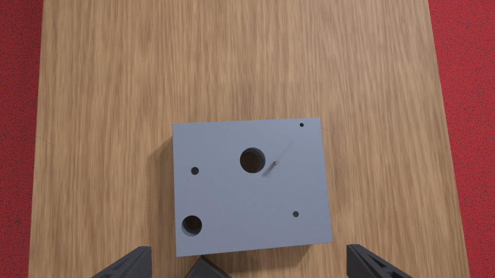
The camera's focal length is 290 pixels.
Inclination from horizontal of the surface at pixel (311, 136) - 0°
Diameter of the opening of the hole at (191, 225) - 0.023 m
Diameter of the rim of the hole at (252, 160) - 0.031 m
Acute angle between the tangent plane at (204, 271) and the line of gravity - 90°
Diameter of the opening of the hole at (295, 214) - 0.007 m
